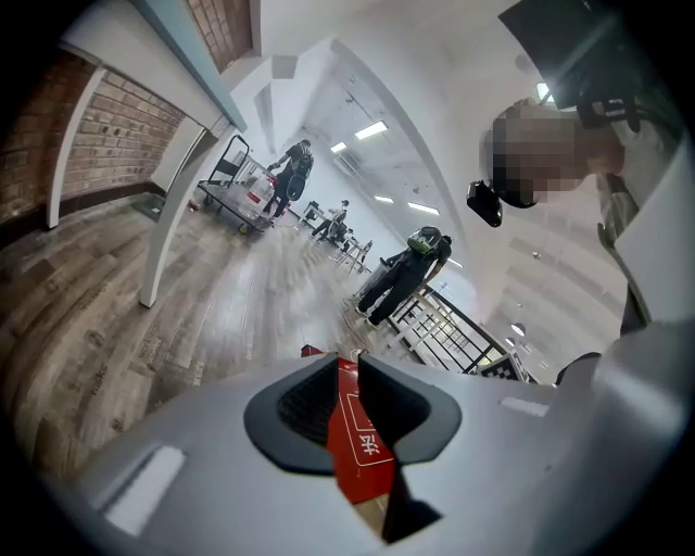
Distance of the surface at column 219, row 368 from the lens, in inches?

19.7 in

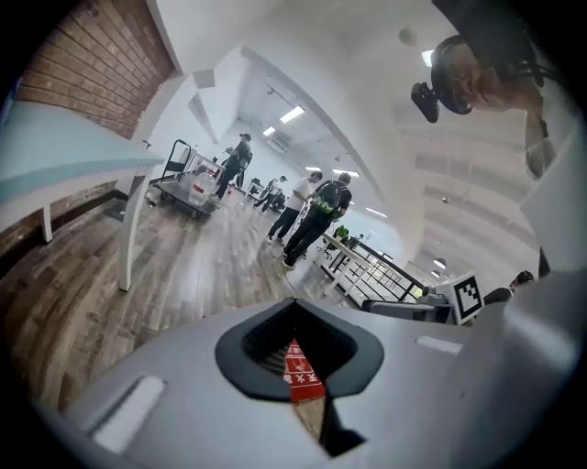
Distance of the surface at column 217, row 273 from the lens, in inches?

45.3 in

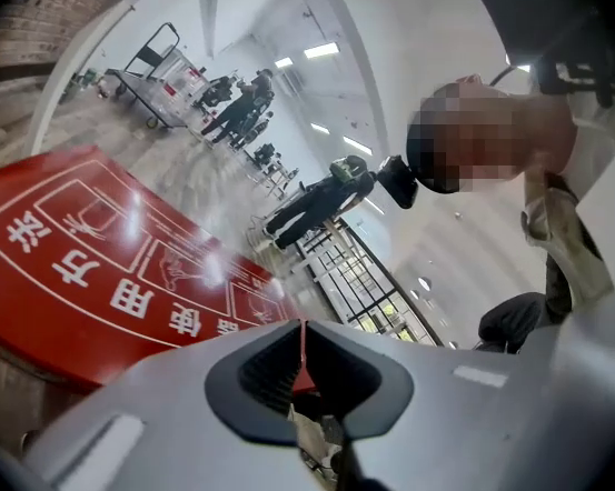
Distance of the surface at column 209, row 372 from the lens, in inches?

2.0 in

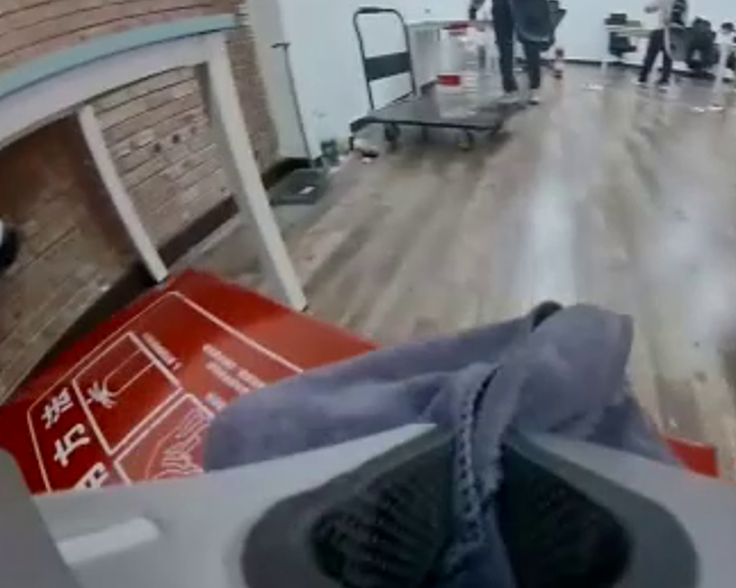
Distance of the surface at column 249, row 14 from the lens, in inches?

56.9 in

